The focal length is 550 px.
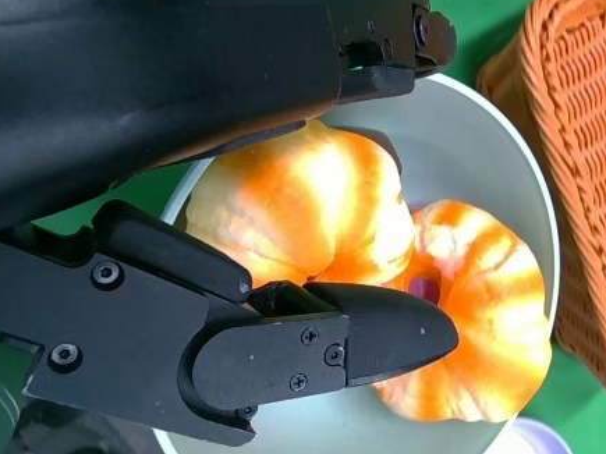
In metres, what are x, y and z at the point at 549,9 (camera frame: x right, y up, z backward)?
(0.114, 0.101, -0.247)

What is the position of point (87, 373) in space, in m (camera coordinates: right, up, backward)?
(-0.039, -0.026, -0.100)

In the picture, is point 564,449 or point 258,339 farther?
point 564,449

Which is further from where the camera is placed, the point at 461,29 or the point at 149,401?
the point at 461,29

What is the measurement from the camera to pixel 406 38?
0.149 m

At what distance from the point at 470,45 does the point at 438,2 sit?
33 millimetres

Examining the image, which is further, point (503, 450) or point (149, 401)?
point (503, 450)

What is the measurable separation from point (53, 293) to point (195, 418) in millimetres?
37

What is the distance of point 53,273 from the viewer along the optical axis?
94 millimetres

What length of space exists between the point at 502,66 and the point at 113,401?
273 millimetres

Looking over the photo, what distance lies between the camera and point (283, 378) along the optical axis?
115mm

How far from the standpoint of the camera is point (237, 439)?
11.7 centimetres

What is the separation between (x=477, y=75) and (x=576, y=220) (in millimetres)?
117

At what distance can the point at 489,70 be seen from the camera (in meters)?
0.316

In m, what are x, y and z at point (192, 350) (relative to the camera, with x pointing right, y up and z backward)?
(-0.021, -0.024, -0.108)

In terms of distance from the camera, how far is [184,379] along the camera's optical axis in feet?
0.356

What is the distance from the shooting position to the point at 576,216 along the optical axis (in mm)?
269

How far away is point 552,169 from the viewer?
0.264 m

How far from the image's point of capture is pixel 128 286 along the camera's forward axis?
0.330 feet
